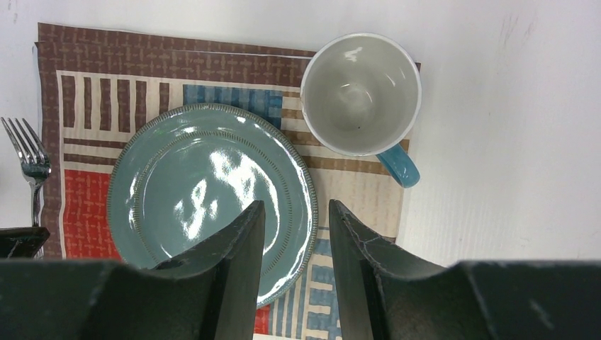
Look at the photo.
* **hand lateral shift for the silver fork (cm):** left by 25.9
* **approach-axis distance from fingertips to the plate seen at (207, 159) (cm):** 12.7
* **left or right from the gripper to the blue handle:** right
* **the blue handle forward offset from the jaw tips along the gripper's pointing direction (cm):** 6.8
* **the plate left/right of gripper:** left
